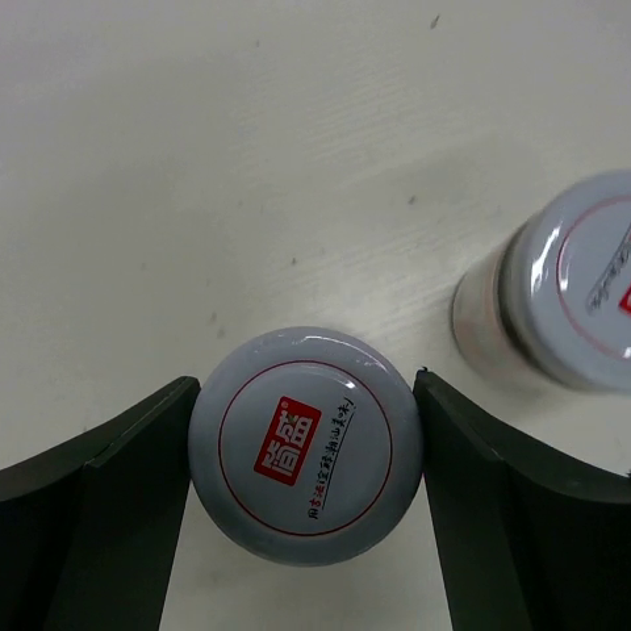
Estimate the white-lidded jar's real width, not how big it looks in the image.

Roughly 5.5 cm

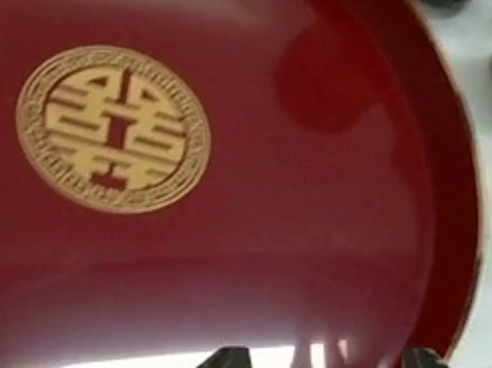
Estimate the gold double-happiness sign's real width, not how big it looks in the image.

Roughly 7.1 cm

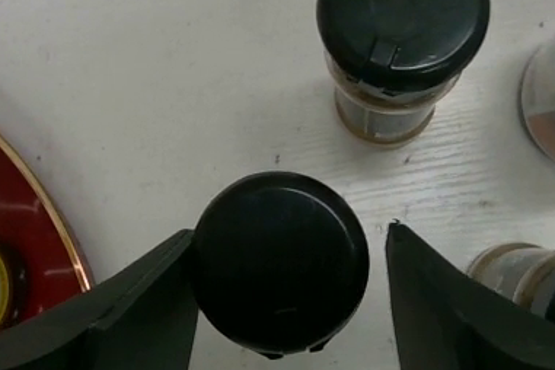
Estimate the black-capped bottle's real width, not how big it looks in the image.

Roughly 4.0 cm

